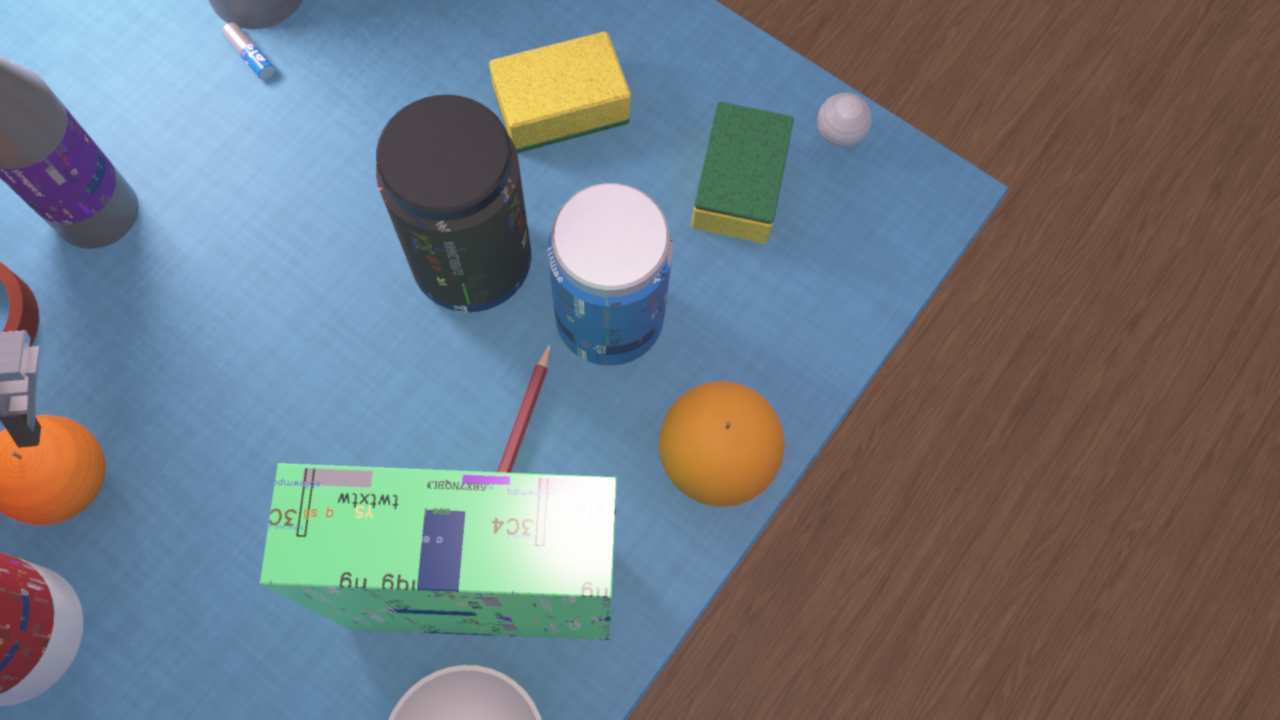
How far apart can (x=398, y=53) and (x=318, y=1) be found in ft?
0.265

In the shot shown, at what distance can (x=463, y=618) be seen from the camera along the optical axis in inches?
24.96

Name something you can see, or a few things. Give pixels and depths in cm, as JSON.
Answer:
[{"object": "box", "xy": [444, 550], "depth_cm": 53.7}, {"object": "sponge", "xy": [742, 172], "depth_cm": 79.5}]

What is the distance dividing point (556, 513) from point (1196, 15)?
181.2 centimetres

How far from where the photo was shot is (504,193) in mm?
673

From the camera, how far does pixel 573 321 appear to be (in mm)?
720

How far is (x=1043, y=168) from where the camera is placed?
1.800 metres

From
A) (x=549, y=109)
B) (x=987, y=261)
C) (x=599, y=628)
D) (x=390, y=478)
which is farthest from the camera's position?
(x=987, y=261)

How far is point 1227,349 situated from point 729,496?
1.310 meters

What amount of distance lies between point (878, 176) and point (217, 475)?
0.518 meters

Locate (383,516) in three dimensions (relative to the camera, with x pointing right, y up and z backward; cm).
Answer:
(-12.4, -7.6, -54.1)

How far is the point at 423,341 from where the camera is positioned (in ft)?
2.577

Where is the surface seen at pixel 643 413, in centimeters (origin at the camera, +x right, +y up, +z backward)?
(0.2, -3.7, -77.3)

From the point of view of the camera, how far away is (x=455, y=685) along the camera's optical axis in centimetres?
69.4

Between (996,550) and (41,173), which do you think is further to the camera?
(996,550)

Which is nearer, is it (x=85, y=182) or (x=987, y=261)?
(x=85, y=182)

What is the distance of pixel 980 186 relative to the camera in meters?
0.840

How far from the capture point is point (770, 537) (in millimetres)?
1585
